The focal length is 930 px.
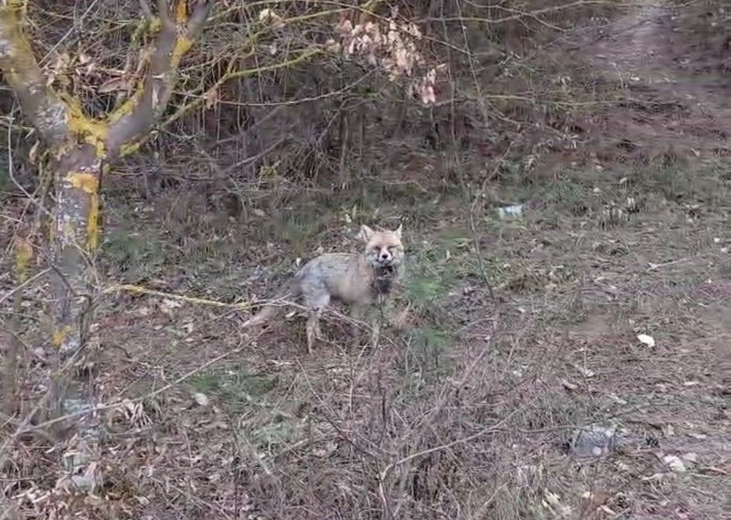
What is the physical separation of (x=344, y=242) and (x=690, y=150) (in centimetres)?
499

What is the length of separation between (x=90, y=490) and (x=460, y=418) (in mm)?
1946

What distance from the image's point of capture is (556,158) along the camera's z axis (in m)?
11.7

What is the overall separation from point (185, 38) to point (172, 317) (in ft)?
12.3

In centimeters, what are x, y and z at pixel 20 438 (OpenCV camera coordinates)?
(-189, 97, 507)

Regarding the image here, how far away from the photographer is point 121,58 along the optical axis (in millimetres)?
6719

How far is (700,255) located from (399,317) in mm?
3465

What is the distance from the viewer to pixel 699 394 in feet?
21.6

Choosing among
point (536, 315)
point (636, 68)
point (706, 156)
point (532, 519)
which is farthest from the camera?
point (636, 68)

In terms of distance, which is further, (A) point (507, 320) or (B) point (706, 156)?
(B) point (706, 156)

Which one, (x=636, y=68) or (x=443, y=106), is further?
(x=636, y=68)

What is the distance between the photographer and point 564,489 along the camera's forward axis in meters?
5.11

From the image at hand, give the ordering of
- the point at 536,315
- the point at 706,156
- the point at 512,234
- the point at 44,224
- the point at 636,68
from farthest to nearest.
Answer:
the point at 636,68 → the point at 706,156 → the point at 512,234 → the point at 536,315 → the point at 44,224

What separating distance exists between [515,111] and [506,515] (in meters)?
8.08

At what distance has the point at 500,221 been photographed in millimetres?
10266

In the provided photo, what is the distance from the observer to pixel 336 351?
24.2 feet

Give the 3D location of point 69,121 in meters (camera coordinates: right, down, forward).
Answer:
(-1.57, -0.74, 4.92)

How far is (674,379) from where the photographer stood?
679 centimetres

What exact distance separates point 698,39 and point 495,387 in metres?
11.8

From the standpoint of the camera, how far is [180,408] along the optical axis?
6.43 m

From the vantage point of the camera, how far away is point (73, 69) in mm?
4977

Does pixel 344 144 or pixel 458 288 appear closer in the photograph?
pixel 458 288

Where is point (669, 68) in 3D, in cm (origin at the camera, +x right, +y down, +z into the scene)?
(491, -309, 1497)
